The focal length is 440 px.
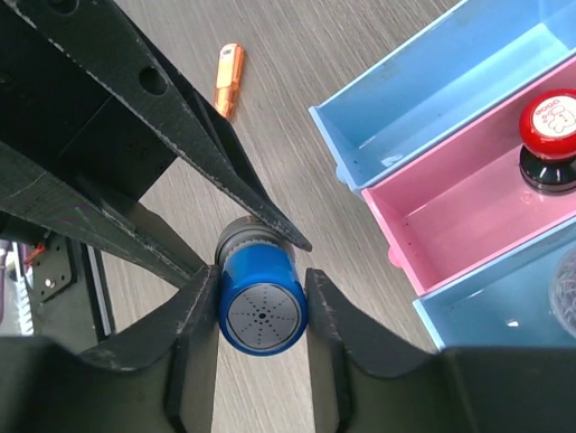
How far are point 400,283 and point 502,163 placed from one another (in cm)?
11.0

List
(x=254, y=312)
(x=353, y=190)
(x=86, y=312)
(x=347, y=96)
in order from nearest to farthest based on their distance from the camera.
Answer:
(x=254, y=312)
(x=353, y=190)
(x=347, y=96)
(x=86, y=312)

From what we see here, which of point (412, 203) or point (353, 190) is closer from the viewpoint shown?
point (353, 190)

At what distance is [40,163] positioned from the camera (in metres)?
0.14

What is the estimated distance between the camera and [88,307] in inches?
18.50

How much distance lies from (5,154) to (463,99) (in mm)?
305

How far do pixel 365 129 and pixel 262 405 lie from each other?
0.24 metres

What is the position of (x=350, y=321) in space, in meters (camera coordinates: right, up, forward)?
(0.014, -0.023, 0.095)

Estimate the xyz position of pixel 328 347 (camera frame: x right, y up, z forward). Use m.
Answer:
(0.008, -0.025, 0.084)

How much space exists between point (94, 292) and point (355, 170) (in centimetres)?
34.0

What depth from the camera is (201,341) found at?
8.9 cm

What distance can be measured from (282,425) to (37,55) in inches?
12.29

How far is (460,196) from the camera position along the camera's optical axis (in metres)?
0.32

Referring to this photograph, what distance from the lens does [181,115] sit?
144 millimetres

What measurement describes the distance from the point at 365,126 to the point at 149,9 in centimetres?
37.0

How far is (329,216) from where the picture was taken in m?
0.37

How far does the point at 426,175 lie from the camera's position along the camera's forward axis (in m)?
0.29

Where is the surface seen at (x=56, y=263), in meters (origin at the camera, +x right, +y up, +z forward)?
(-0.277, -0.056, 0.511)

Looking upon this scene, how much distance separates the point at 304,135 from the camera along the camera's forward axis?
0.40 meters

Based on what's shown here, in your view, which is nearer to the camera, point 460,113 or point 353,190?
point 353,190

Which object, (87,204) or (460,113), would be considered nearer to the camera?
(87,204)

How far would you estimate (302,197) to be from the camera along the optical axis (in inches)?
15.10

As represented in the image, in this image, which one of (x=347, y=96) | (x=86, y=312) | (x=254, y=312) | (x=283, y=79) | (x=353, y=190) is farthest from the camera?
(x=86, y=312)
